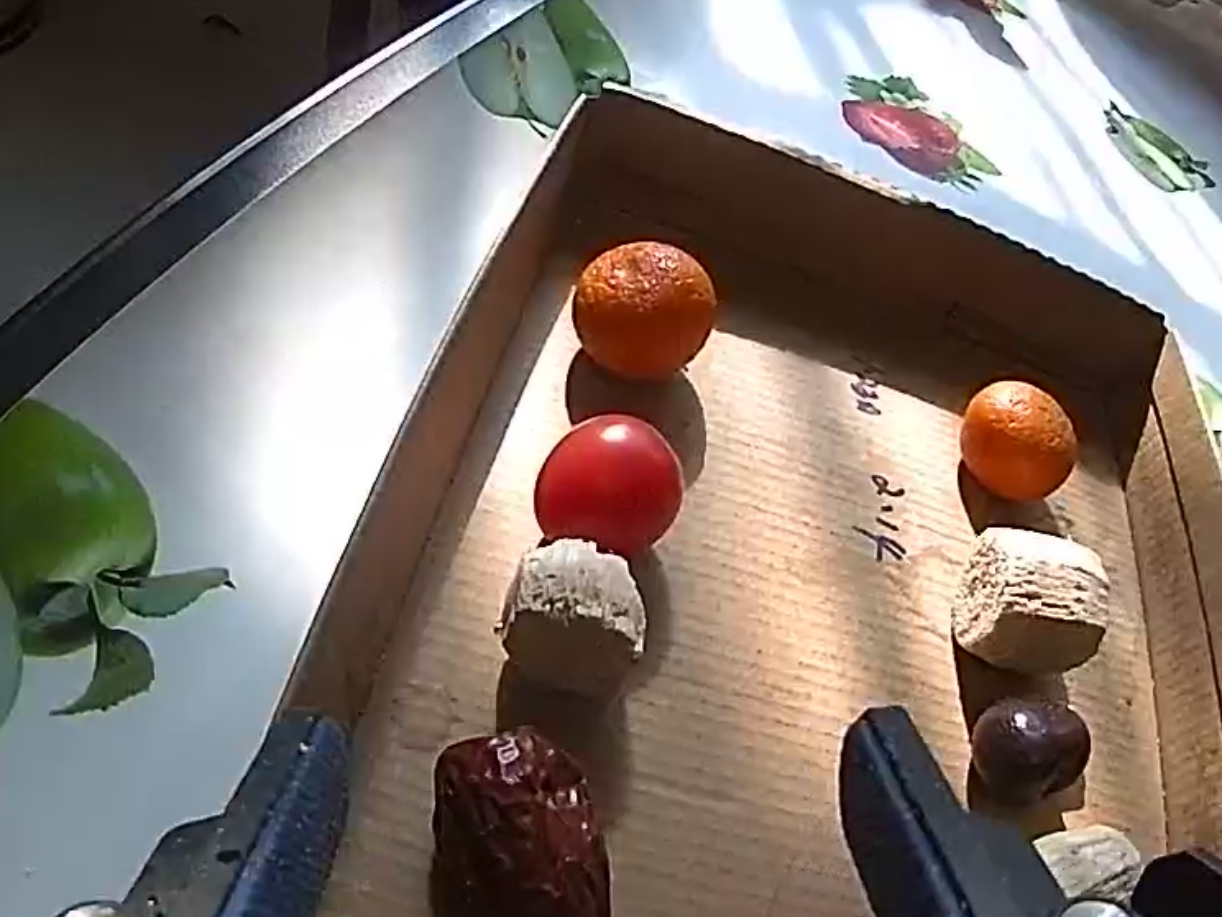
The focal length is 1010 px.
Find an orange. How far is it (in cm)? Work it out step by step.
Location: (644, 311)
Edges: (574, 309), (716, 309)
Span in pixels = 716 − 574 = 142 px
True span ≈ 3.5 cm
Depth = focal length × true span / span in pixels = 1010 × 3.5 / 142 = 24.9 cm
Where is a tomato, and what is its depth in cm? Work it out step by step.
Location: (606, 487)
Edges: (542, 466), (681, 499)
Span in pixels = √((681 − 542)² + (499 − 466)²) = 143 px
True span ≈ 3.0 cm
Depth = focal length × true span / span in pixels = 1010 × 3.0 / 143 = 21.2 cm
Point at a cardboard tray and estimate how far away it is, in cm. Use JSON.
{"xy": [1203, 656], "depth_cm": 22.7}
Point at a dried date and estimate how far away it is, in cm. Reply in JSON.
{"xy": [521, 848], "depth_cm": 15.7}
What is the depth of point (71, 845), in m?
0.154
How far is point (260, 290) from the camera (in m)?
0.228
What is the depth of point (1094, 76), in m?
0.533
